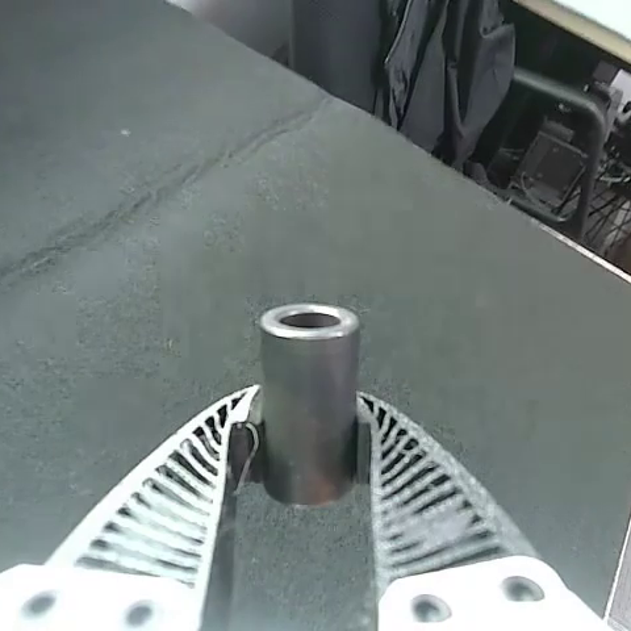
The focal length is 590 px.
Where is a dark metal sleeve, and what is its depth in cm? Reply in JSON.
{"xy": [309, 341], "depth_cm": 11.3}
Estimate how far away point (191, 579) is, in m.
0.082
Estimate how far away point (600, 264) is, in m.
0.432
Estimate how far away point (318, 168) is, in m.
0.423
